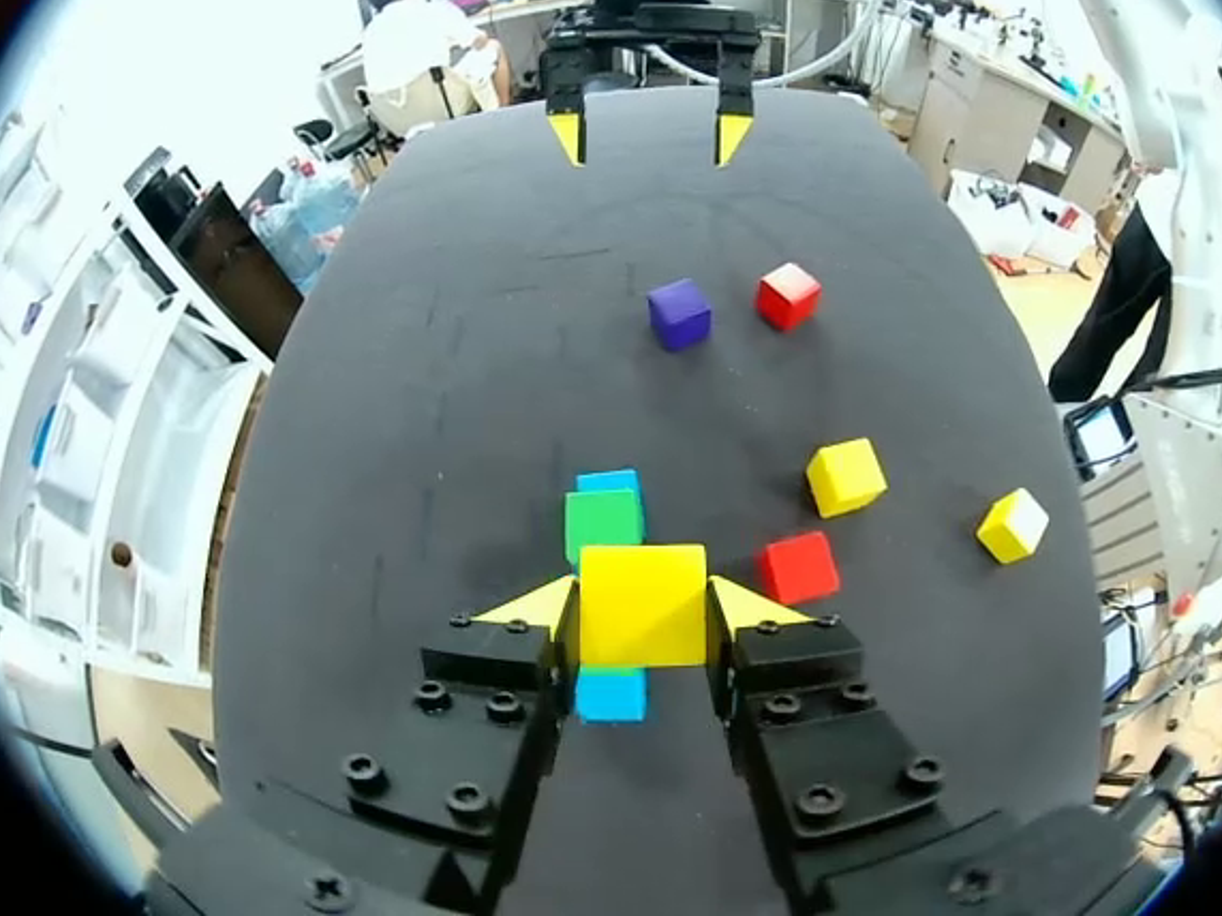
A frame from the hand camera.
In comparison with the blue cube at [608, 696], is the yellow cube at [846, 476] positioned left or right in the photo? Right.
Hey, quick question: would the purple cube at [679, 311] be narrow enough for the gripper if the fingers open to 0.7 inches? No.
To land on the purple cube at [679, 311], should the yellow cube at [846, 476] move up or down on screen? Up.
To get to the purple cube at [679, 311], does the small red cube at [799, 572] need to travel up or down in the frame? Up.
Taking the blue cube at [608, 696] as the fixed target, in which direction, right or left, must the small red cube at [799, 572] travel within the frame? Left.
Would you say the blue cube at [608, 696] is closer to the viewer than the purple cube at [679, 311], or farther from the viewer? Closer.
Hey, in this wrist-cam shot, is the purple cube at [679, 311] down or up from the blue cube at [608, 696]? Up.
